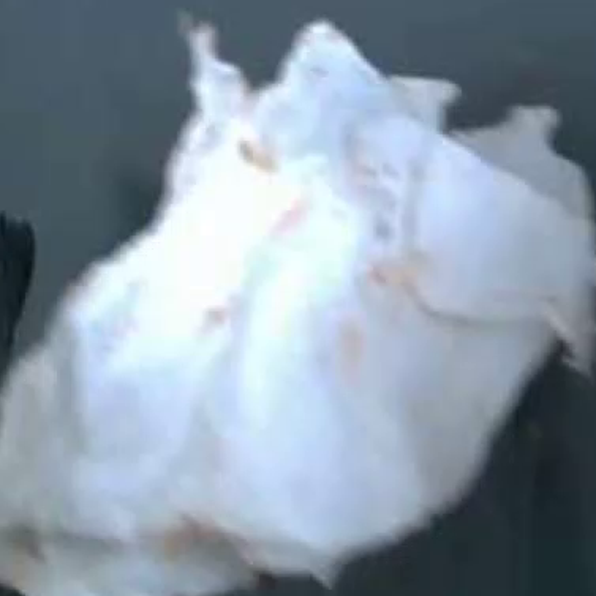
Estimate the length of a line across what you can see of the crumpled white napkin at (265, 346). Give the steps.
Real size ≈ 6.7 cm
Edges: (98, 261), (486, 459)
Apparent size = √((486 - 98)² + (459 - 261)²) = 436 px
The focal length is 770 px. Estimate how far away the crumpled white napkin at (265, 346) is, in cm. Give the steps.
Depth = focal length · real size / apparent size = 770 · 6.7 / 436 = 11.8 cm
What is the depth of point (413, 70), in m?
0.176
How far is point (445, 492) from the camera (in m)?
0.121
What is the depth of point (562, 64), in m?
0.180
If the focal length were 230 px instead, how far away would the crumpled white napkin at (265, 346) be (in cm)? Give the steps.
Depth = focal length · real size / apparent size = 230 · 6.7 / 436 = 3.5 cm
